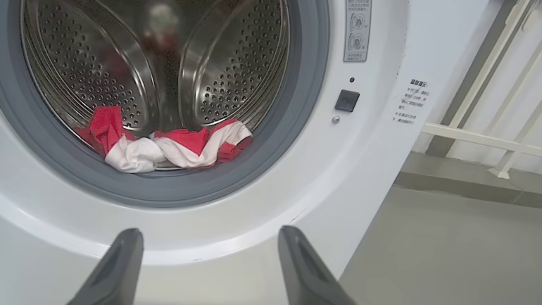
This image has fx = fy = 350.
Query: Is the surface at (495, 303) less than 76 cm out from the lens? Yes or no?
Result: no
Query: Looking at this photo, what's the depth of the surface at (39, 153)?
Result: The camera is 33.5 cm from the surface at (39, 153).
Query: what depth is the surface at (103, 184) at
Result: Roughly 37.3 cm.
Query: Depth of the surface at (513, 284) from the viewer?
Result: About 107.9 cm from the camera.
